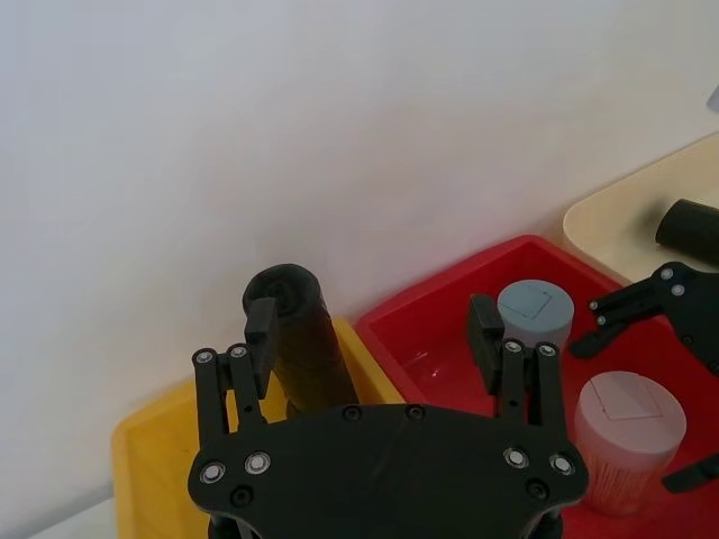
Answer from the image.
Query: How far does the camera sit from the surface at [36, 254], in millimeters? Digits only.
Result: 229
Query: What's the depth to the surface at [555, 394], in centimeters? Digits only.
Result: 12.8
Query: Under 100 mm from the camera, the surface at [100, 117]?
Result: Nope
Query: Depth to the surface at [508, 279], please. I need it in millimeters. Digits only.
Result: 392
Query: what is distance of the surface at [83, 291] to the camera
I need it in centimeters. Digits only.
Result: 25.1
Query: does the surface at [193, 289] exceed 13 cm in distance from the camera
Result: Yep
